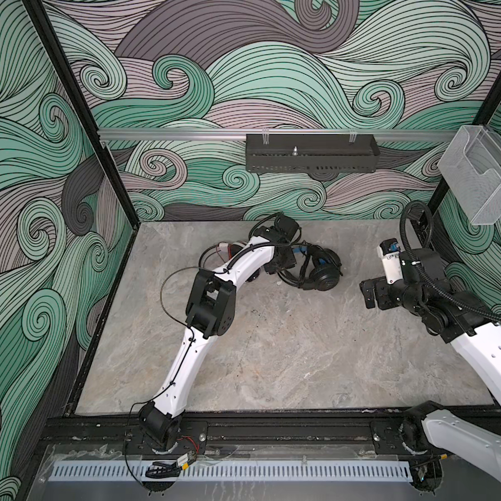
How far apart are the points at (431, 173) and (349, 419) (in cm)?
89.1
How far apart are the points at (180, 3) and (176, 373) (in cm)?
87.5
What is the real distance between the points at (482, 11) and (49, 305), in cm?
132.8
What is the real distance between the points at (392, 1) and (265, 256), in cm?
69.8
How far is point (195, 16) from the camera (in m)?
0.76
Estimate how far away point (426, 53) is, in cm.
82.9
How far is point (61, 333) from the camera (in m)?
0.84
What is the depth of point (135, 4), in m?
0.75
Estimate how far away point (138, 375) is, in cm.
85.6
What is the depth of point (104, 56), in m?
0.82
